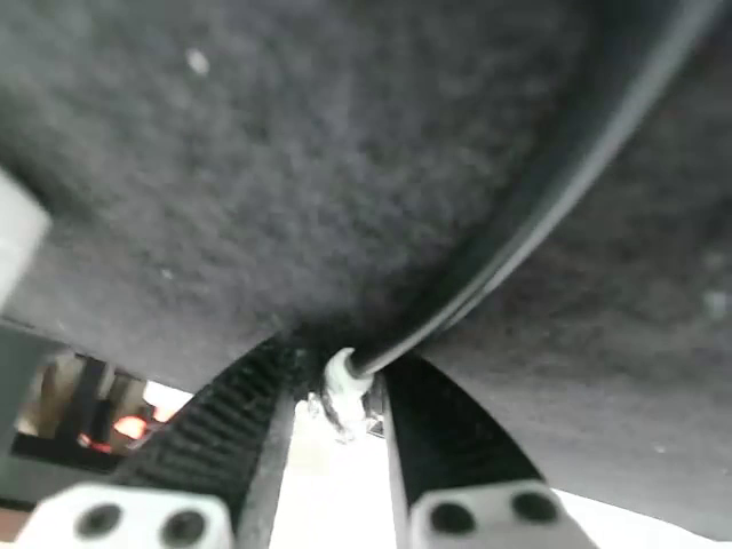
Q1. If I'm looking through this camera, how far away is pixel 374,317?
A1. ~10 cm

Q2. Pixel 359,216 or pixel 442,348, farther from camera?
A2. pixel 442,348

Q3. Please report the distance between the lens and pixel 453,223.
A3. ~6 cm

